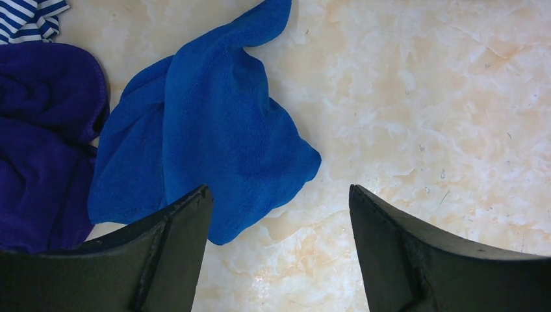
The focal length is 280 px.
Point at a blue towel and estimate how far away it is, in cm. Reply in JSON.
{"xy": [197, 130], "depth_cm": 23.2}
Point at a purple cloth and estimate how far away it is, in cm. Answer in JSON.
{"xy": [54, 105], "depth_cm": 27.0}
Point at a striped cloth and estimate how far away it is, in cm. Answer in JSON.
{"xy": [29, 21], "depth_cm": 25.0}
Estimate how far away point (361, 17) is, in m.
0.306
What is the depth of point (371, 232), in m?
0.113
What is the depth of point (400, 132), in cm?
30.6
